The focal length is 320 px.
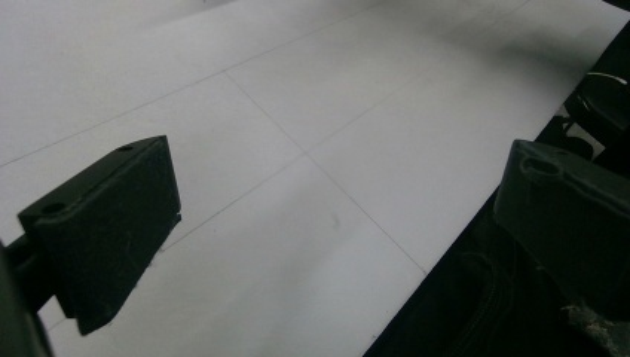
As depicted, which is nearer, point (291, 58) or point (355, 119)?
point (355, 119)

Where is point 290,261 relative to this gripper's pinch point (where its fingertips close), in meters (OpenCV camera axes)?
(-0.018, 0.050, 0.070)

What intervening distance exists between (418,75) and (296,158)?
0.15 metres

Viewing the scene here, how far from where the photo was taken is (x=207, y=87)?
0.754 feet

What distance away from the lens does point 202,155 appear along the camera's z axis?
200 mm

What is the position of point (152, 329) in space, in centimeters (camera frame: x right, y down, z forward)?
(-7.5, 7.0, 14.8)

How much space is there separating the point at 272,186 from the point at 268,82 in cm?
9.0

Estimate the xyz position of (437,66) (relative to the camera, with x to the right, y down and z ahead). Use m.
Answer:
(0.114, -0.105, 0.299)

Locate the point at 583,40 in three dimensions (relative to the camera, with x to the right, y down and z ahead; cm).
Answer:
(32.4, -16.6, 38.7)

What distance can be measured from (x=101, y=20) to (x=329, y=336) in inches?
10.78

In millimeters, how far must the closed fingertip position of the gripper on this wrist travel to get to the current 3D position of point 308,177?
100

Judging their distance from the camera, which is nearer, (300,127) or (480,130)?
(300,127)

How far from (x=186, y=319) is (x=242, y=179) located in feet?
0.27

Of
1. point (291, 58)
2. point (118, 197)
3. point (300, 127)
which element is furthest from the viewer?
point (291, 58)

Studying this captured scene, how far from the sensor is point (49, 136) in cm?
18.7

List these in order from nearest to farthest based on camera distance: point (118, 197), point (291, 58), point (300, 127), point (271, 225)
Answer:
point (118, 197) < point (271, 225) < point (300, 127) < point (291, 58)

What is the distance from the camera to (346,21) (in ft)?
1.00

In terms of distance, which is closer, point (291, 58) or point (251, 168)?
point (251, 168)

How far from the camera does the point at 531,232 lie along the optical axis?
76mm

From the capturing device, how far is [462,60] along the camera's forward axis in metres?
0.31

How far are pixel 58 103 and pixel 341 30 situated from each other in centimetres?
22.6

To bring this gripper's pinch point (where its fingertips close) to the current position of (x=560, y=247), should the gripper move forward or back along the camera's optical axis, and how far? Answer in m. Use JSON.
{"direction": "back", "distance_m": 0.039}

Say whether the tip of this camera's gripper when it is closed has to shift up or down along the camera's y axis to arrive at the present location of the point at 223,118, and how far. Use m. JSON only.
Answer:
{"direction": "up", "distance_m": 0.036}

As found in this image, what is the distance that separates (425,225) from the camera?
0.681 ft

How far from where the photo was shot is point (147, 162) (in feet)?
0.25

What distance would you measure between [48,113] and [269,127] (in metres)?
0.13

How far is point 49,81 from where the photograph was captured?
206 mm
